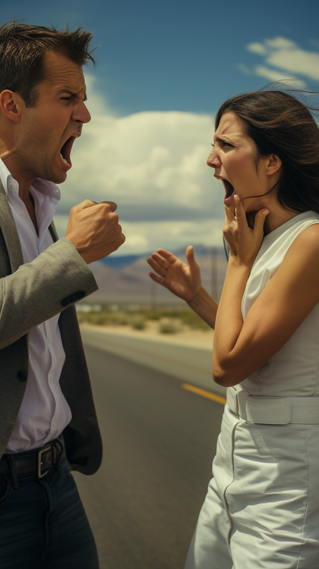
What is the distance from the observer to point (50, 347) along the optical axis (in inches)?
77.3

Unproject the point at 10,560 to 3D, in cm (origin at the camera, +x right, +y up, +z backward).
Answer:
(-46, -85, -171)

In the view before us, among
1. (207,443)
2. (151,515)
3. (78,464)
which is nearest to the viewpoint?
(78,464)

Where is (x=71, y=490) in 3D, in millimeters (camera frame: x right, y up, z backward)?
(-326, -764, -2076)

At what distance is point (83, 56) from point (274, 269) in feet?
3.49

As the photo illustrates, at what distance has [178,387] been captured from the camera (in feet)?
35.4

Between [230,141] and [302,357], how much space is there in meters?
0.86

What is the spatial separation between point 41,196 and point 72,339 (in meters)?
0.59

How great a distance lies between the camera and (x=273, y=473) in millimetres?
1831

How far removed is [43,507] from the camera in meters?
1.86

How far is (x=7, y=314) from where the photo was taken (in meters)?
1.48

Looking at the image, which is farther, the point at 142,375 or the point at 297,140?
the point at 142,375

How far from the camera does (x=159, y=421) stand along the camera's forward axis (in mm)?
7880

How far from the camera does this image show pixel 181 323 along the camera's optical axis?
131 ft

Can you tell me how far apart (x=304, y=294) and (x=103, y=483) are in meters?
4.18

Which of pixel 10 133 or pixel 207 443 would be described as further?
pixel 207 443

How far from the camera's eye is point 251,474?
6.20 feet

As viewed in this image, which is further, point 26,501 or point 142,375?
point 142,375

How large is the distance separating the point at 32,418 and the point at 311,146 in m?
1.40

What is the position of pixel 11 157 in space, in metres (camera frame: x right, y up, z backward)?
(-0.52, 0.45, -1.98)

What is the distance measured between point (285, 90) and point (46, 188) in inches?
40.8

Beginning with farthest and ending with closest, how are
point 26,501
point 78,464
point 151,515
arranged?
point 151,515 > point 78,464 > point 26,501

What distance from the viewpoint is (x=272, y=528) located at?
177cm
